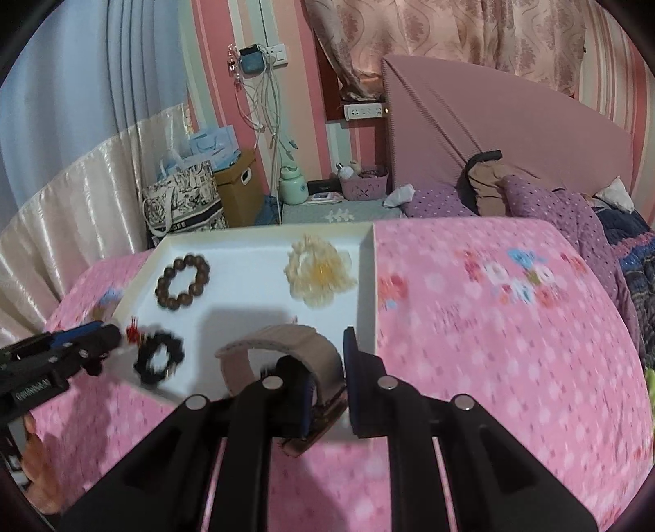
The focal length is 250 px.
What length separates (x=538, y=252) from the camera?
267 mm

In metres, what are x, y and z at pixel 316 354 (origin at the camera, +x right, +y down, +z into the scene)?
(-0.004, 0.033, 0.092)

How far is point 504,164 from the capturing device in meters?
0.79

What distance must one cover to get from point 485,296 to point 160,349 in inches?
14.44

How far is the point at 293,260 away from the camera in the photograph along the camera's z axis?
0.29 m

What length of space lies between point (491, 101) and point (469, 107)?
0.12 m

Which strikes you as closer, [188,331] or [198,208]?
[188,331]

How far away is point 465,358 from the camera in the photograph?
0.19 m

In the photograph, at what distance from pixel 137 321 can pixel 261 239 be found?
216 mm

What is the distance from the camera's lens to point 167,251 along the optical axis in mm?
352

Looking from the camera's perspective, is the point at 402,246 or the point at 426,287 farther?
the point at 402,246

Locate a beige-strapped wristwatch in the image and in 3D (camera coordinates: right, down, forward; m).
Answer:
(287, 348), at (-0.015, 0.030, 0.092)

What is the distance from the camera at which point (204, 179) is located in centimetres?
65.3

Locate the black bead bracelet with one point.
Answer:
[160,358]

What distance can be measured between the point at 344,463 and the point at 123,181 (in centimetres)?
69.7

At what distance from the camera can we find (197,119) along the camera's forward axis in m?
0.83

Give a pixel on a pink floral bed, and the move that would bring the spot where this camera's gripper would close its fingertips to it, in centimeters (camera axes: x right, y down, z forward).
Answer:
(491, 327), offset (15.9, 2.2, 7.5)

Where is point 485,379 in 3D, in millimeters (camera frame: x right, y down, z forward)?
(138, 97, 173)

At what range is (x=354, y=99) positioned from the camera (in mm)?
808

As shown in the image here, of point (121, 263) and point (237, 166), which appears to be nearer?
point (121, 263)
